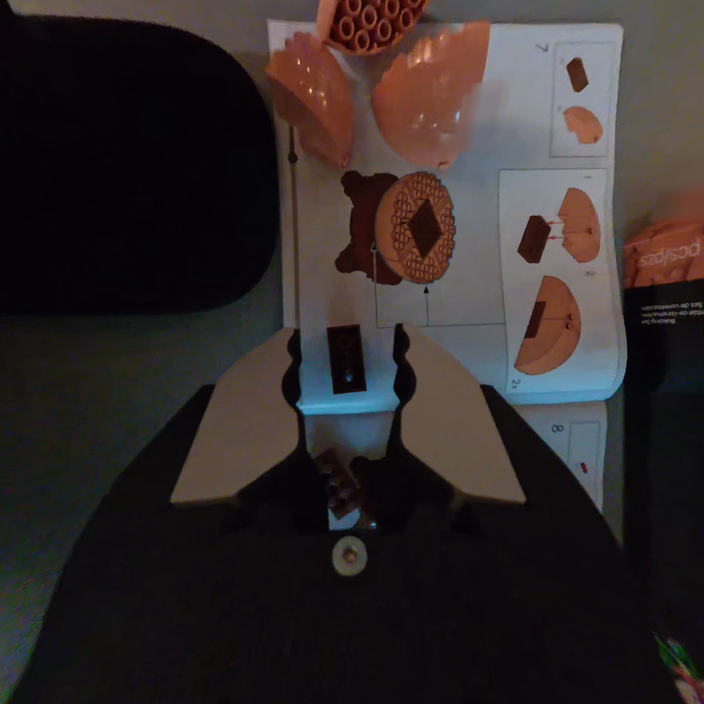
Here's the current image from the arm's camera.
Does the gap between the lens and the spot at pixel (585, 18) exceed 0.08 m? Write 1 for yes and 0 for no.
1

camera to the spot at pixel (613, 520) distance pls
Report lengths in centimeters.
17.2 cm

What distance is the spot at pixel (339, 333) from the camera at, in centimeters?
15.1 cm

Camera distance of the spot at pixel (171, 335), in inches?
6.1 in

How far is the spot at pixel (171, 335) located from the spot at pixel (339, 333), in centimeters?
8.9 cm

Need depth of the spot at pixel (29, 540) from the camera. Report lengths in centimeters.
15.9 cm

